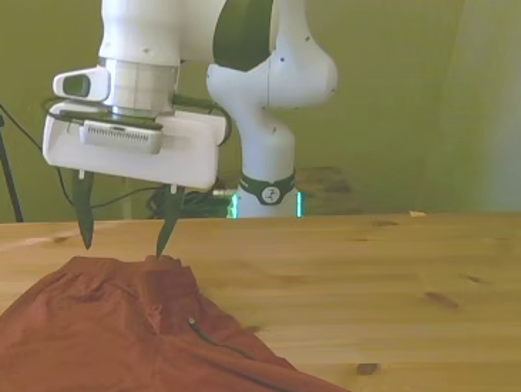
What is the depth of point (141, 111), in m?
0.583
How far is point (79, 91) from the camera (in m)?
0.592
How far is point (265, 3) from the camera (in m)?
0.596
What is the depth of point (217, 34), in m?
0.606
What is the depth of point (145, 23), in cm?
54.8
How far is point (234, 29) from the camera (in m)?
0.595
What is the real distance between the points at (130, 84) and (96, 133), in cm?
7.8
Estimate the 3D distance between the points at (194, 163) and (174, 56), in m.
0.113
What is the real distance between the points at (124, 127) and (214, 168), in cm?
10.8
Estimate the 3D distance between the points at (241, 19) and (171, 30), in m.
0.081
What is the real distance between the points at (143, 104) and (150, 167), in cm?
7.4
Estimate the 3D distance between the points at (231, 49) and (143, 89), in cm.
11.4
